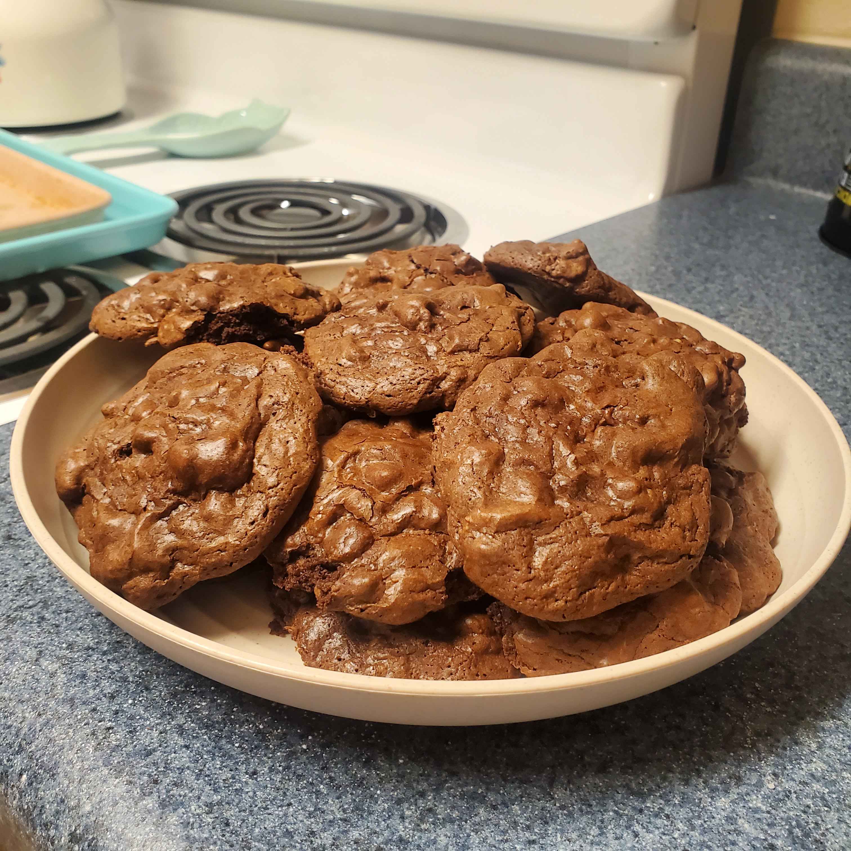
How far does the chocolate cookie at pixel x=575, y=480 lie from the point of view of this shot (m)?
0.381 m
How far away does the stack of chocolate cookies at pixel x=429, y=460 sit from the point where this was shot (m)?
0.417 m
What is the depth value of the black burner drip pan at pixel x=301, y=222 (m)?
0.776 m
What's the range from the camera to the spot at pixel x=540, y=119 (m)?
0.824 m
